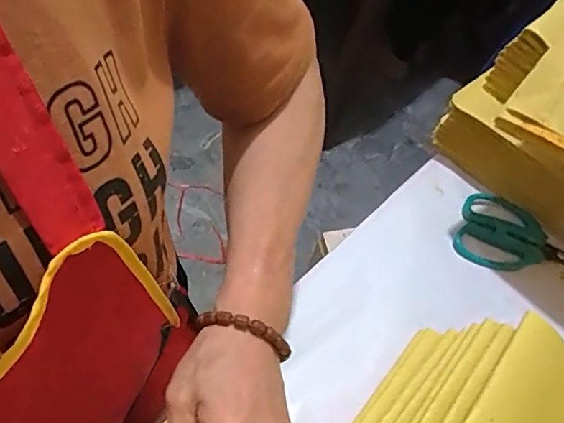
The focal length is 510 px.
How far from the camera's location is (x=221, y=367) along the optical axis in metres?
0.26

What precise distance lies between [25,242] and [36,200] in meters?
0.02

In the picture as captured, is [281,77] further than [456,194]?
No

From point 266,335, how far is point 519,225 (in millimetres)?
389

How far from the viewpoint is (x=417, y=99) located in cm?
204.2

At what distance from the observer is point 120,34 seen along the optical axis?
0.21 metres

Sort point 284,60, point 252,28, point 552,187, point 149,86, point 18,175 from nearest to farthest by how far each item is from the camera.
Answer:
point 18,175 → point 149,86 → point 252,28 → point 284,60 → point 552,187

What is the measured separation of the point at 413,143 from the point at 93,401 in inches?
72.11

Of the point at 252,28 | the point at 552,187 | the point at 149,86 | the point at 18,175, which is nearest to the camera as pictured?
the point at 18,175

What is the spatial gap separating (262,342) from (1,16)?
8.01 inches

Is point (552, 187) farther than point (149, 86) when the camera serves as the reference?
Yes

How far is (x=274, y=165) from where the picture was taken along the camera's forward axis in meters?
0.34

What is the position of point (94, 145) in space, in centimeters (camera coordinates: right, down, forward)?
(-7.2, -2.5, 19.1)

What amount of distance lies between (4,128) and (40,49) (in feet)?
0.10

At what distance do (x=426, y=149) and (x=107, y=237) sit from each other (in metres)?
1.85

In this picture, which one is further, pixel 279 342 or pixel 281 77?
pixel 281 77

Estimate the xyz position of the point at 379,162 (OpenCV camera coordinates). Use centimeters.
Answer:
(32.8, -15.9, 192.4)

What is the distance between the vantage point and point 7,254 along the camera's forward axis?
175 millimetres

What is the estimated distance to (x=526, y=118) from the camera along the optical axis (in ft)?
1.50

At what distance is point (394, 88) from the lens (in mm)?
2114

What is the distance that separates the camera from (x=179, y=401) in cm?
26.1

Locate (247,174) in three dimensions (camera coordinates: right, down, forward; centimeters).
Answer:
(-2.4, -2.2, 33.3)

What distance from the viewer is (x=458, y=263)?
552 millimetres
